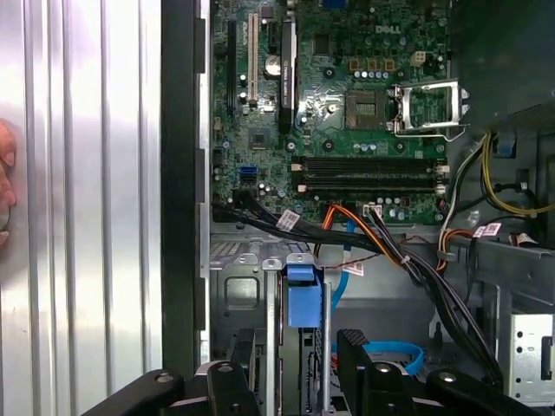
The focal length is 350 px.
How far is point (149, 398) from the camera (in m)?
0.095
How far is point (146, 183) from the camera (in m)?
0.372
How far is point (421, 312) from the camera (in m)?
0.382
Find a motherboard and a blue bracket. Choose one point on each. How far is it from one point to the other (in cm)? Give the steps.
Motherboard: at (310, 73), depth ~ 35.5 cm
Blue bracket: at (305, 286), depth ~ 22.0 cm
Offset across the image ~ 19.2 cm
Depth offset = 35.5 - 22.0 = 13.5 cm
Total distance = sqrt(offset across the image**2 + depth offset**2) = sqrt(19.2**2 + 13.5**2) = 23.5 cm
